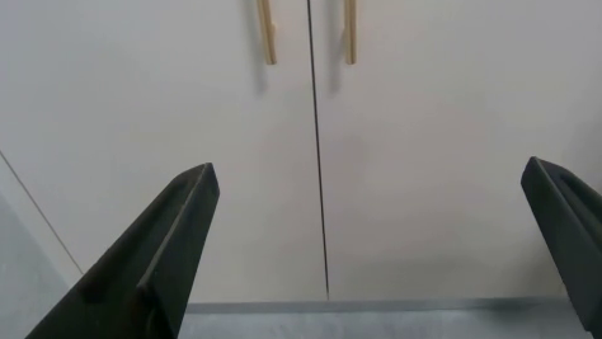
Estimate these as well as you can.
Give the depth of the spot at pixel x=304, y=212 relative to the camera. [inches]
20.6 inches

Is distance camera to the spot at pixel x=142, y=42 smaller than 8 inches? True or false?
False

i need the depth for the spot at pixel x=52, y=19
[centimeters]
39.1 centimeters

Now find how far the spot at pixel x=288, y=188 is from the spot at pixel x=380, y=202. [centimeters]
11.5 centimeters

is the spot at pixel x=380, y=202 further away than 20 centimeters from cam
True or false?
True

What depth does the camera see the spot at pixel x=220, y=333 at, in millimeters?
733 millimeters

